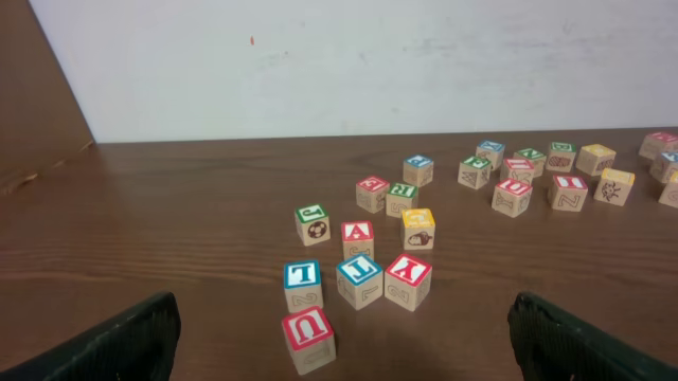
- After a horizontal mirror of the image, is the block at column 408, row 274 found to the right or left of the red-faced cube at column 512, row 191?
= right
- Sorting the red-faced cube at column 512, row 191 and the block at column 408, row 274 by pixel row counted from the top, largest first, which ends up first in the list: the block at column 408, row 274 or the red-faced cube at column 512, row 191?
= the block
- If we want the red-faced cube at column 512, row 191 and the block at column 408, row 274 less likely to touch, which way should the red-faced cube at column 512, row 191 be nudged sideways in the picture, right or left?
= right
